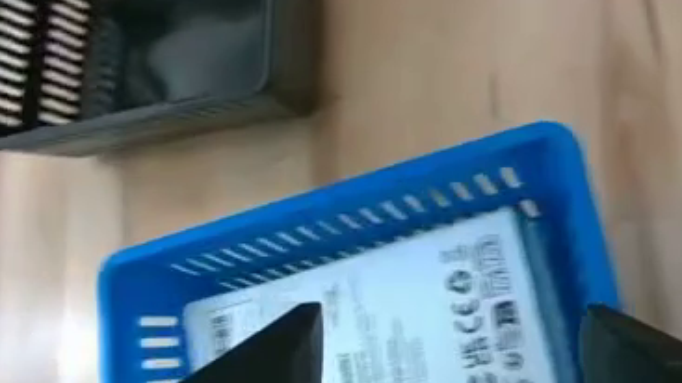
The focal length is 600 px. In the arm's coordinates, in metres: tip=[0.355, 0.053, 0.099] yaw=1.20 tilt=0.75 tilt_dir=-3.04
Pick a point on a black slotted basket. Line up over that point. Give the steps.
Black slotted basket: at (144, 41)
Spot straight below the gripper: (517, 355)
Error right in the image ~ -0.171 m
Error up in the image ~ 0.152 m
Image right, in the arm's axes = (cos(yaw), sin(yaw)) = (cos(1.20), sin(1.20)) = (0.362, 0.932)
Image up, in the arm's axes = (-sin(yaw), cos(yaw)) = (-0.932, 0.362)
Move = error right * image right + error up * image up = -0.171 * (0.362, 0.932) + 0.152 * (-0.932, 0.362) = (-0.204, -0.104) m
Target = tip + move = (0.355, 0.053) + (-0.204, -0.104) = (0.151, -0.051) m
Length of the move = sqrt((-0.204)**2 + (-0.104)**2) = 0.229 m
Lined up to begin with (within 0.02 m)? 0.229 >= 0.02, so no
